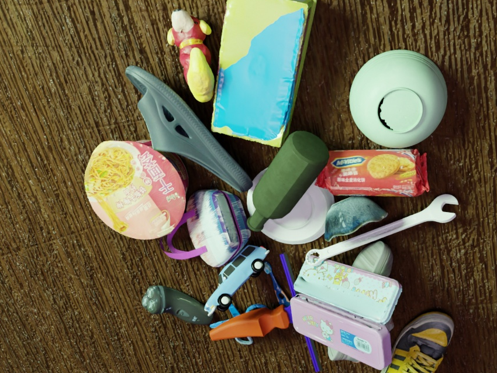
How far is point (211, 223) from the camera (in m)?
0.923
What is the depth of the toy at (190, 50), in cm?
81.6
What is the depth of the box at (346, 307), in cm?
89.6
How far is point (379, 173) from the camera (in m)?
0.813
